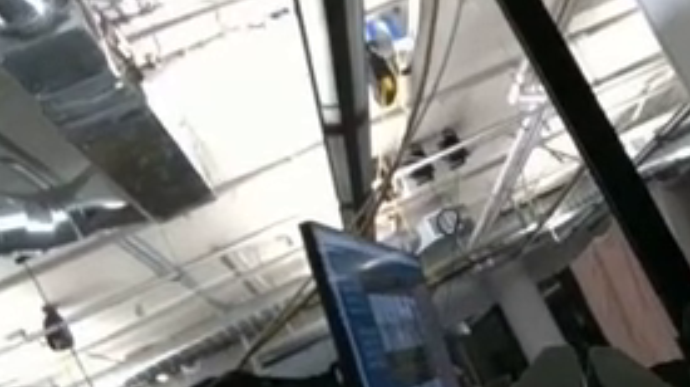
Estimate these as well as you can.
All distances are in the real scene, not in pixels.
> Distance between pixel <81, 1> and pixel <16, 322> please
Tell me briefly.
Around 2.46 m, point to point.
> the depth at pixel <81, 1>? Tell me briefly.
I'd say 2.87 m.
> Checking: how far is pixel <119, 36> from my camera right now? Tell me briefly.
3.17 m from the camera.
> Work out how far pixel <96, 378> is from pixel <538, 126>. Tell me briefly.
roughly 2.99 m
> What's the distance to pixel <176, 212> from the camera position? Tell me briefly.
Maybe 3.93 m.
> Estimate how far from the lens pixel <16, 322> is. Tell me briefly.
Looks like 4.75 m.
